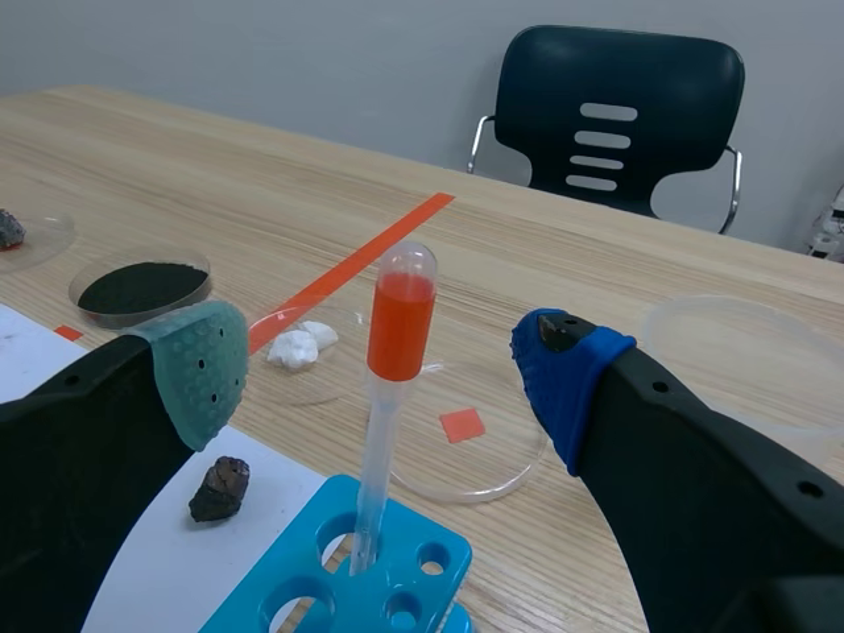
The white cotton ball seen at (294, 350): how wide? 0.03 m
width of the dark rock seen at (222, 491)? Maybe 0.02 m.
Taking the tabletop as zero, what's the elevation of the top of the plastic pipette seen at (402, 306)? Its top is 0.16 m up.
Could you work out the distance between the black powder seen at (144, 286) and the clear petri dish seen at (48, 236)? Around 0.13 m.
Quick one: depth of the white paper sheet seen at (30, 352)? The white paper sheet seen at (30, 352) sits about 0.30 m away.
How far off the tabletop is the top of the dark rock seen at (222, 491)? It reaches 0.02 m.
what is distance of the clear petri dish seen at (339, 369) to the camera The clear petri dish seen at (339, 369) sits about 0.30 m away.
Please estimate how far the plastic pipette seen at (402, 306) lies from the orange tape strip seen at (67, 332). I get 0.31 m.
